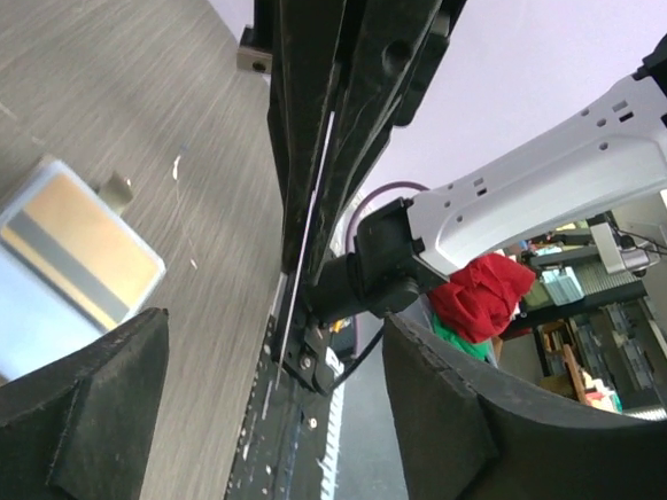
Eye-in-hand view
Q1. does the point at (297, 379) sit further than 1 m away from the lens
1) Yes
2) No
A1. 2

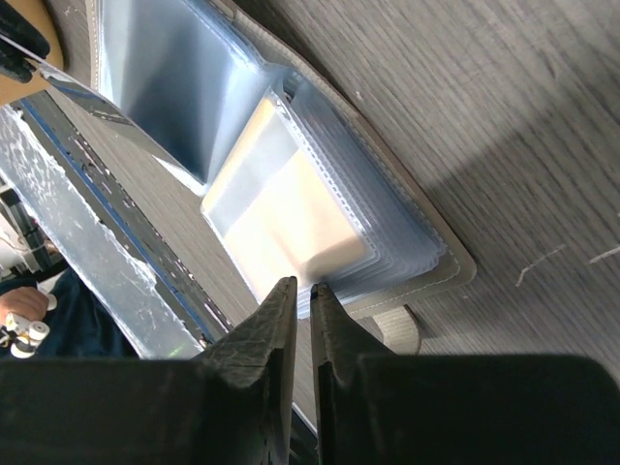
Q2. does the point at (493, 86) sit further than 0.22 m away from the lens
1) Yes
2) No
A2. 2

